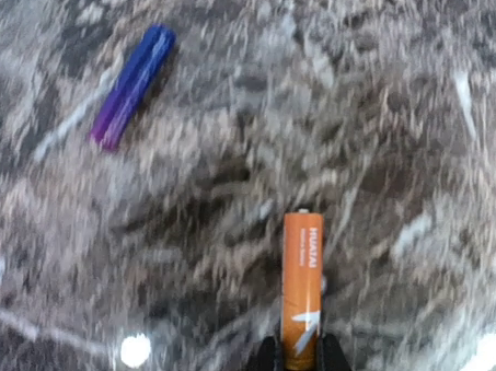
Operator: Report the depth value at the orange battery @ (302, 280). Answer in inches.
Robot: 3.7 in
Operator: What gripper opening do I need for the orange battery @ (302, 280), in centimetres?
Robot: 1.0 cm
